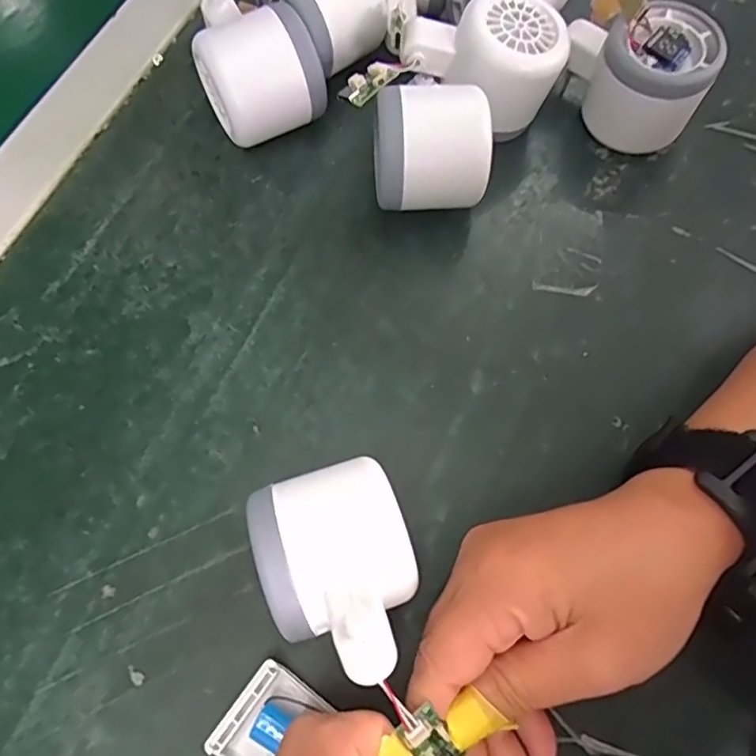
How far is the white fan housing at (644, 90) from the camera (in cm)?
32.6
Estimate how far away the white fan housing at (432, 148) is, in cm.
30.8
